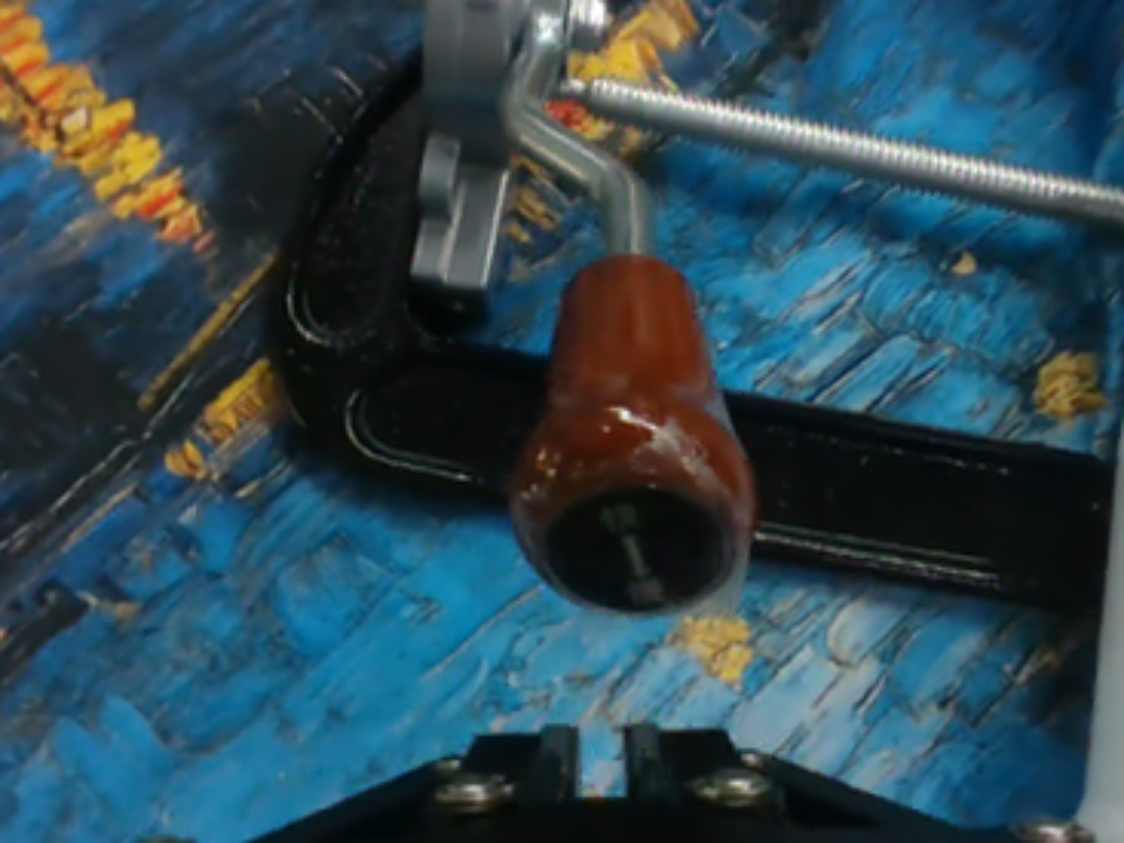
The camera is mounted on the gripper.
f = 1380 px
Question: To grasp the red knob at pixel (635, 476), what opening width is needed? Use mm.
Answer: approximately 32 mm

